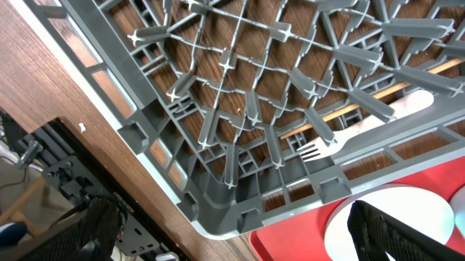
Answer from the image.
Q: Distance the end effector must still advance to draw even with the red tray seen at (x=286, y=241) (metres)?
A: 0.203 m
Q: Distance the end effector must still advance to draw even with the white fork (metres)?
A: 0.173 m
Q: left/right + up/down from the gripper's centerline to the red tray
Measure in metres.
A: right by 0.091 m, then down by 0.270 m
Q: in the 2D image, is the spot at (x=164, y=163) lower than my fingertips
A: no
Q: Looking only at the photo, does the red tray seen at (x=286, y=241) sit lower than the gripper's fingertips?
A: yes
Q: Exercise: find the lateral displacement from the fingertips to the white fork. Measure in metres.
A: right by 0.203 m
